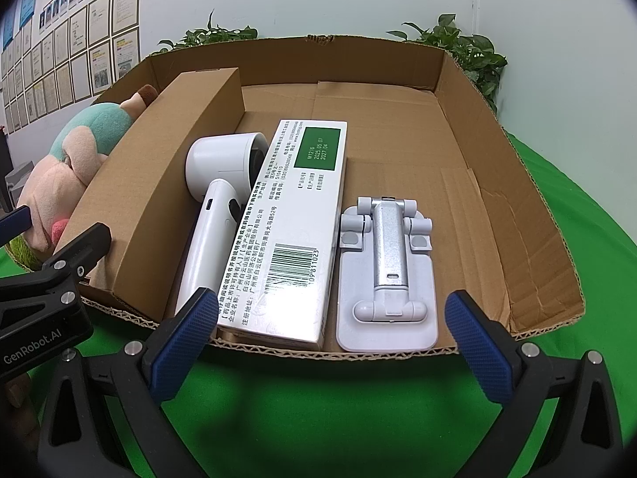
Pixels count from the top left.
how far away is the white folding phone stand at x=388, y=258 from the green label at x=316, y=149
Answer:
About 9.8 cm.
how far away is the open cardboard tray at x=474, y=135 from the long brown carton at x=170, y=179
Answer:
About 27.2 cm.
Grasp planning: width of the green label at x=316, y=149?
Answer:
About 3.0 cm.
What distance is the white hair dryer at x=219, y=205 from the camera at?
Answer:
About 17.2 cm.
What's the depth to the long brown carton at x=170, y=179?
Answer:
About 16.7 cm.
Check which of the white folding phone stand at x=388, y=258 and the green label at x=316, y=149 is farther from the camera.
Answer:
The green label.
